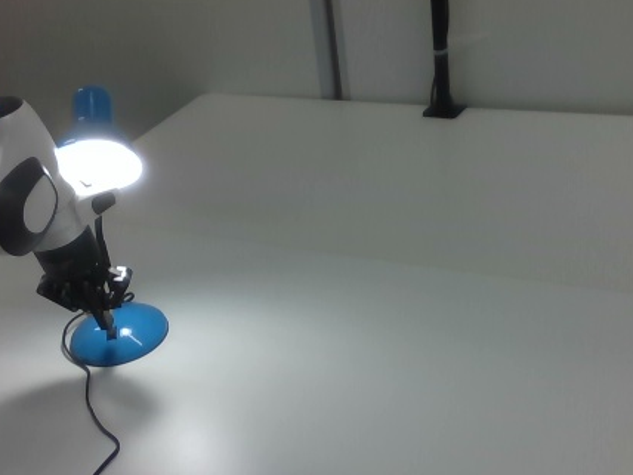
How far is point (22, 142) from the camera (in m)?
0.972
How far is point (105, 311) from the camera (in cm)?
120.2
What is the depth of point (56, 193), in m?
1.037
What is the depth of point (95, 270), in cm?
113.9
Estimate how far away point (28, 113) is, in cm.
98.5
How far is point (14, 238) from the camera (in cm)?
94.3
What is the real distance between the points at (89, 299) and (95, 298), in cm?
0.9
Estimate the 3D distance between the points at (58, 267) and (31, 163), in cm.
16.6
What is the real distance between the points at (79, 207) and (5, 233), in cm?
14.5
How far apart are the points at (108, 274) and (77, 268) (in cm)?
5.1
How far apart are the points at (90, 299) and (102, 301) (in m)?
0.022
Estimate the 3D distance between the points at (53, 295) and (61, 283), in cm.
2.7
